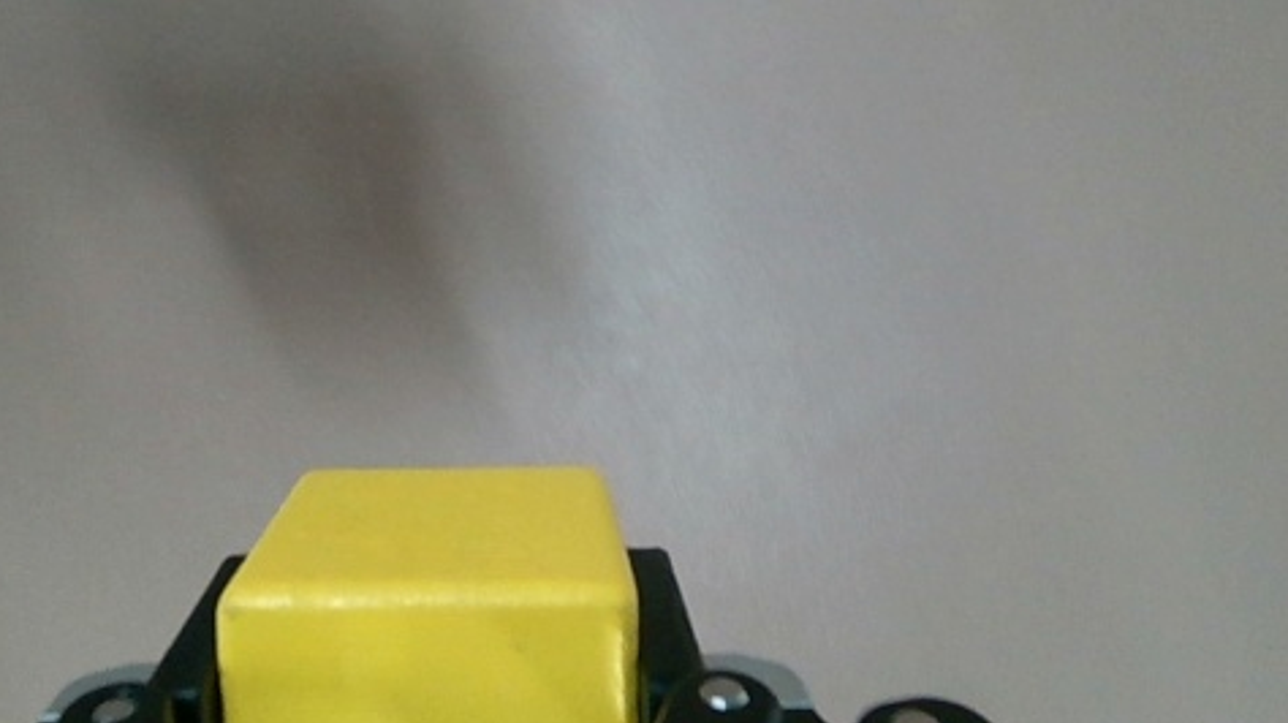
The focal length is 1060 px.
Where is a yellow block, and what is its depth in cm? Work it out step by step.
Location: (427, 623)
Opposite edges: (221, 667), (634, 667)
Span in pixels = 634 − 221 = 413 px
Actual span ≈ 5.0 cm
Distance from the camera = focal length × actual span / span in pixels = 1060 × 5.0 / 413 = 12.8 cm
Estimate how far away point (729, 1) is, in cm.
29.7
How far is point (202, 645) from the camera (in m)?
0.13
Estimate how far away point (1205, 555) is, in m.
0.31
